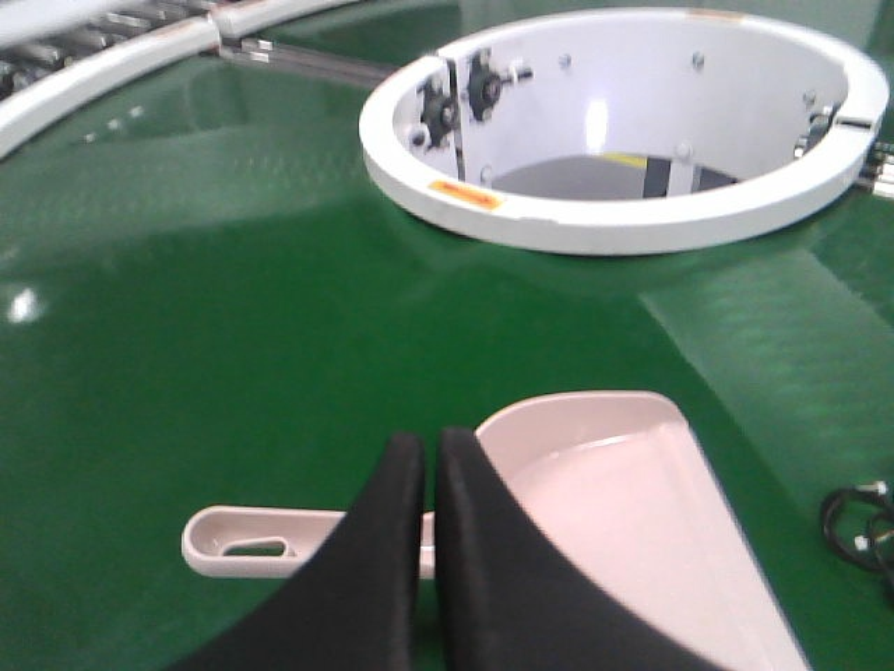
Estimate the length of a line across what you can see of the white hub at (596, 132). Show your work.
Real size: about 52.9 cm
Opposite edges: (359, 132), (877, 132)
Size in the image = 877 - 359 = 518 px
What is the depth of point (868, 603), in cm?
35.8
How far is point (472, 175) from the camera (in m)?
1.10
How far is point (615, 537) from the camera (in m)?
0.40
